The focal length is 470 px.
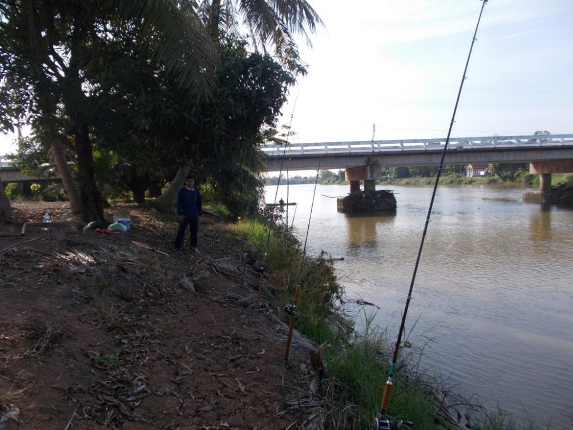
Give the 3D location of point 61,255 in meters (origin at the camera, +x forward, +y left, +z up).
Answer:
(6.00, 2.88, -0.52)

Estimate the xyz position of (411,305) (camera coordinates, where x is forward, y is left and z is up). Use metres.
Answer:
(8.97, -2.39, -1.72)

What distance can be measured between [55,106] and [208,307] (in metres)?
5.51

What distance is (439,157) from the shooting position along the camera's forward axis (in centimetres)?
3127

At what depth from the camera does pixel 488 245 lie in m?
16.3

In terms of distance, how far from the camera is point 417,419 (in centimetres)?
388

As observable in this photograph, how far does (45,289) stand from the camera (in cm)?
491

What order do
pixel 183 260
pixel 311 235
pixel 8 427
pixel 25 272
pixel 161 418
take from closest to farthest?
pixel 8 427 → pixel 161 418 → pixel 25 272 → pixel 183 260 → pixel 311 235

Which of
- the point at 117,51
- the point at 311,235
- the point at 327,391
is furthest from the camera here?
the point at 311,235

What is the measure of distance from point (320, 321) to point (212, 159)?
15.5 feet

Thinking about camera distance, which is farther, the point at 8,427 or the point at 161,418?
the point at 161,418

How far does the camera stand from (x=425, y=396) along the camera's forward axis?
4520 millimetres

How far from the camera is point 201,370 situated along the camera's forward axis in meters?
4.20

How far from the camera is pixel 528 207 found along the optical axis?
1254 inches

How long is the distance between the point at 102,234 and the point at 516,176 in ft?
213

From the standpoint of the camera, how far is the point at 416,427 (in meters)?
3.81

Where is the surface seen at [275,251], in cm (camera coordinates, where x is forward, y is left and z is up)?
(997, 22, -78)

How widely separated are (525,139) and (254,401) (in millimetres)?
31491

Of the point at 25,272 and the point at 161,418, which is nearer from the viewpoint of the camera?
the point at 161,418

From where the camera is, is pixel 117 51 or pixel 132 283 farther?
pixel 117 51

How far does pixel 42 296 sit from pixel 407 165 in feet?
100

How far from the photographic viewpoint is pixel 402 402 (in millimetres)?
4016

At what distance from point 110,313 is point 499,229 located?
19.5 m
